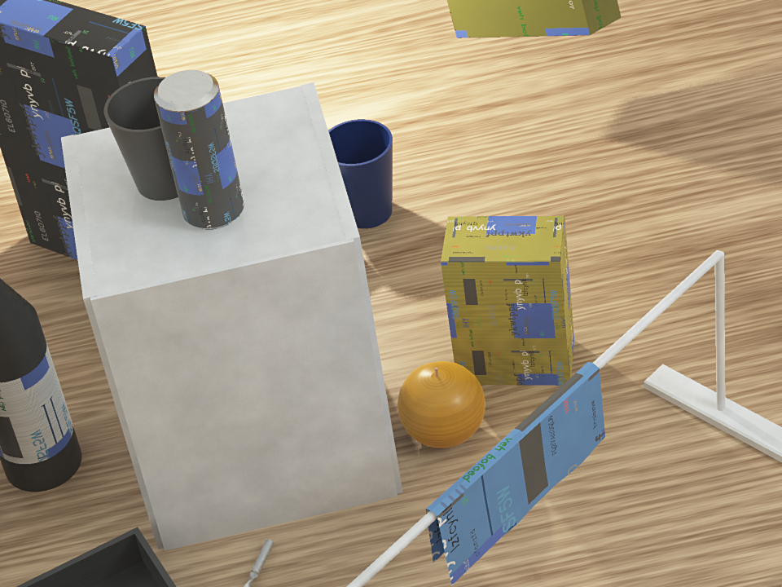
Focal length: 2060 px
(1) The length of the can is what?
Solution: 0.14 m
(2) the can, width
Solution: 0.05 m
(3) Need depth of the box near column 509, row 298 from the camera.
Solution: 1.92 m
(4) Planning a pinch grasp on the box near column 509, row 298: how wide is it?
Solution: 0.12 m
